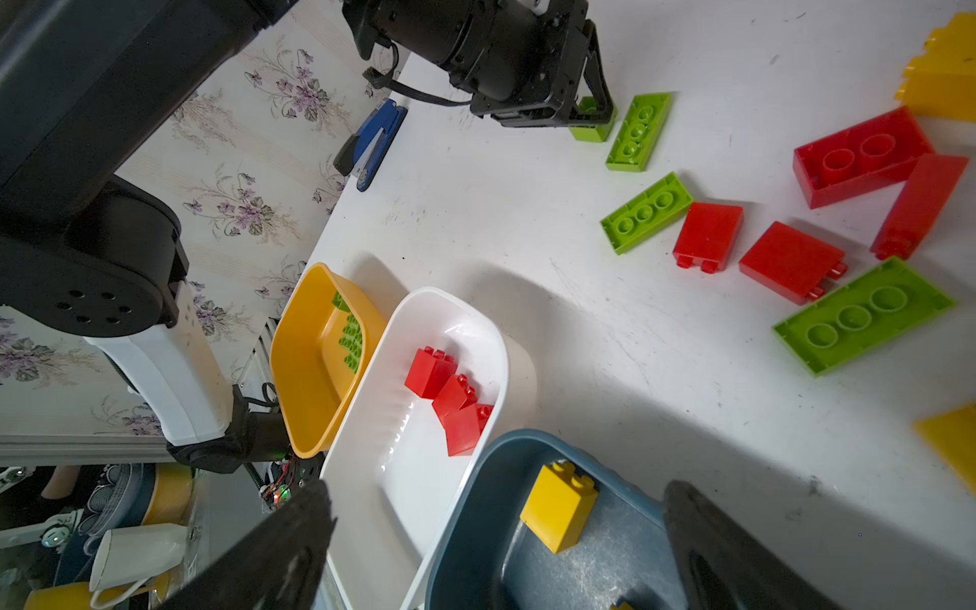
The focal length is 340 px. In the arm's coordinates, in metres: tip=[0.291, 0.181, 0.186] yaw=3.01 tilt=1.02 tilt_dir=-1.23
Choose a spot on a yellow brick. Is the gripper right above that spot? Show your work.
Yellow brick: pixel (560, 500)
Going straight down, the gripper lands at: (622, 474)
Offset right in the picture ≈ -0.051 m
Offset up in the picture ≈ -0.017 m
Picture right, in the arm's axes = (cos(yaw), sin(yaw)) = (cos(3.01), sin(3.01)) = (-0.991, 0.131)
Picture up, in the arm's axes = (-sin(yaw), cos(yaw)) = (-0.131, -0.991)
Move = offset right × picture right + offset up × picture up = -0.051 × (-0.991, 0.131) + (-0.017) × (-0.131, -0.991) = (0.053, 0.010) m
Goal = tip + move = (0.291, 0.181) + (0.053, 0.010) = (0.344, 0.191) m
Distance to move = √(0.053² + 0.010²) = 0.054 m
Lined up (within 0.02 m)? 0.054 ≥ 0.02, so no
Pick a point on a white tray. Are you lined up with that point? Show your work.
White tray: pixel (394, 479)
Going straight down, the gripper lands at: (622, 474)
Offset right in the picture ≈ -0.268 m
Offset up in the picture ≈ -0.013 m
Picture right, in the arm's axes = (cos(yaw), sin(yaw)) = (cos(3.01), sin(3.01)) = (-0.991, 0.131)
Picture up, in the arm's axes = (-sin(yaw), cos(yaw)) = (-0.131, -0.991)
Move = offset right × picture right + offset up × picture up = -0.268 × (-0.991, 0.131) + (-0.013) × (-0.131, -0.991) = (0.267, -0.022) m
Goal = tip + move = (0.291, 0.181) + (0.267, -0.022) = (0.558, 0.159) m
Distance to move = √(0.267² + (-0.022)²) = 0.268 m
Lined up (within 0.02 m)? 0.268 ≥ 0.02, so no
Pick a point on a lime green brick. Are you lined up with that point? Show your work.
Lime green brick: pixel (648, 111)
Going straight down, the gripper lands at: (622, 474)
Offset right in the picture ≈ 0.047 m
Offset up in the picture ≈ 0.267 m
Picture right, in the arm's axes = (cos(yaw), sin(yaw)) = (cos(3.01), sin(3.01)) = (-0.991, 0.131)
Picture up, in the arm's axes = (-sin(yaw), cos(yaw)) = (-0.131, -0.991)
Move = offset right × picture right + offset up × picture up = 0.047 × (-0.991, 0.131) + 0.267 × (-0.131, -0.991) = (-0.082, -0.258) m
Goal = tip + move = (0.291, 0.181) + (-0.082, -0.258) = (0.209, -0.077) m
Distance to move = √((-0.082)² + (-0.258)²) = 0.271 m
Lined up (within 0.02 m)? 0.271 ≥ 0.02, so no
